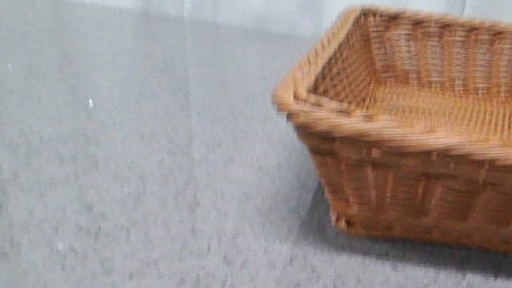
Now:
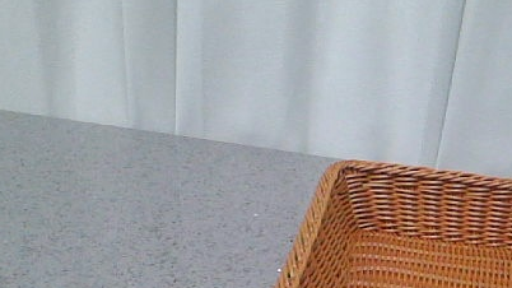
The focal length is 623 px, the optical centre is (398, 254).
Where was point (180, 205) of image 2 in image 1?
[191, 58]
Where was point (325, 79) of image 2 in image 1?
out of view
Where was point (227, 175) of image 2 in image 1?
[239, 44]
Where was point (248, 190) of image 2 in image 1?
[262, 55]
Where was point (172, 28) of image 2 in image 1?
out of view
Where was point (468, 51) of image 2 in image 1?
out of view
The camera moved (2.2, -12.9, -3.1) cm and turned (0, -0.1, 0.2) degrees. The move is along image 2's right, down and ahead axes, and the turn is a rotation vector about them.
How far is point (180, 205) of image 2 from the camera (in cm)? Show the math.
Same point in image 1: (191, 58)
Lens distortion: small
Corrected for the turn = (191, 58) rotated by (0, 0.1, -0.2) degrees = (192, 59)
Parallax in y = 59 - 205 = -146 px
Pixels from centre = 59 - 254 = -195 px
Depth = (focal length × move down - pixels from centre × move ahead) / parallax = (623 × (-12.9) - (-195) × (-3.1)) / (-146) = (-8036.7 - 604.5) / (-146) = -8641.2 / (-146) = 59.2 cm
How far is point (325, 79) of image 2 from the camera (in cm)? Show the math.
Same point in image 1: out of view, so can't triangulate
Depth ≈ 72.3 cm
